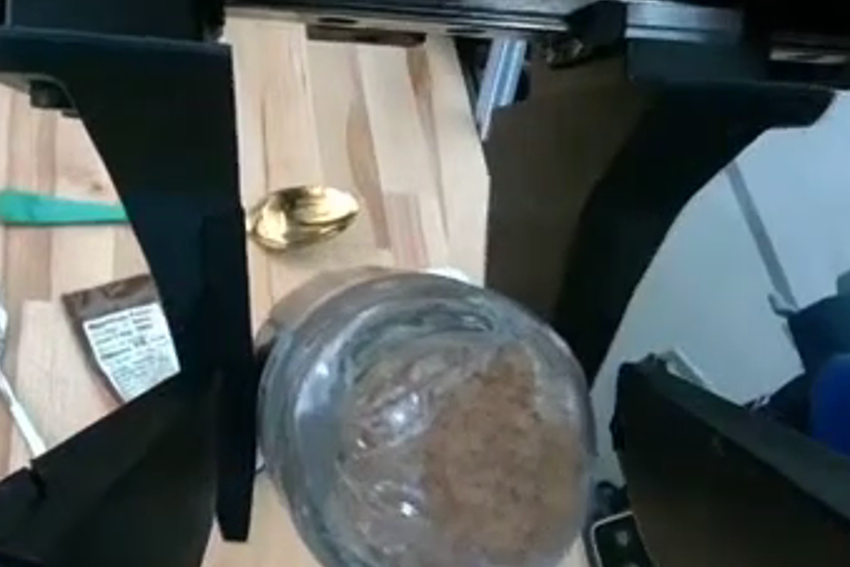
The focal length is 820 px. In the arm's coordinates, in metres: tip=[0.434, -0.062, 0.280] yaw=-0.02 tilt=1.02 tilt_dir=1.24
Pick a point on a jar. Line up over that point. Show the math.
Jar: pixel (427, 437)
Going straight down, the gripper lands at: (428, 395)
Error right in the image ≈ -0.010 m
Error up in the image ≈ -0.013 m
Image right, in the arm's axes = (cos(yaw), sin(yaw)) = (cos(-0.02), sin(-0.02)) = (1.000, -0.020)
Image up, in the arm's axes = (-sin(yaw), cos(yaw)) = (0.020, 1.000)
Move = error right * image right + error up * image up = -0.010 * (1.000, -0.020) + (-0.013) * (0.020, 1.000) = (-0.010, -0.013) m
New position = tip + move = (0.434, -0.062) + (-0.010, -0.013) = (0.424, -0.075) m
Distance to move = sqrt((-0.010)^2 + (-0.013)^2) = 0.016 m
Lined up before the move (within 0.02 m)? 0.016 < 0.02, so yes
